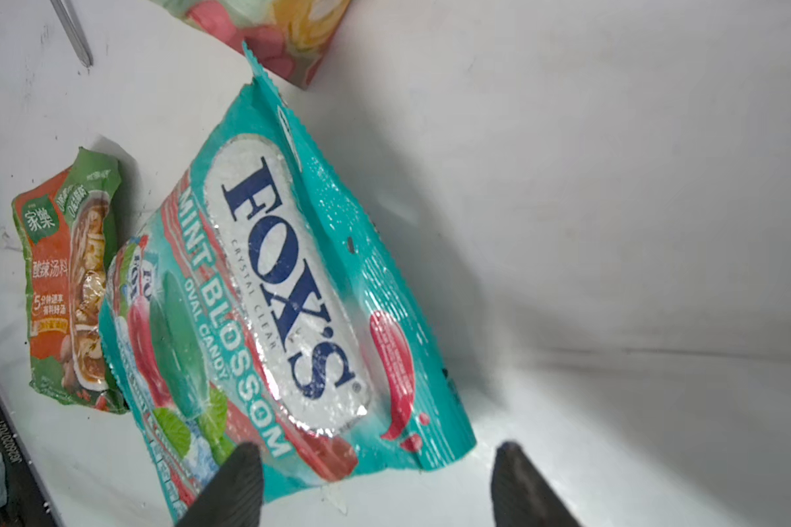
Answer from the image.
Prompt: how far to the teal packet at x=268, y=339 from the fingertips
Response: Approx. 6.0 centimetres

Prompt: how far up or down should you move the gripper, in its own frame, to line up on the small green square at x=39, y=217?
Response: 4.5 centimetres down

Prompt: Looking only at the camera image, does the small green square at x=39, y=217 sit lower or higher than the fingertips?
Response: Higher

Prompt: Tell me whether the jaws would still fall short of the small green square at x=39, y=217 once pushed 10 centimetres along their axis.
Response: Yes

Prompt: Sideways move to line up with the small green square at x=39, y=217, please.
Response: 21.5 centimetres left

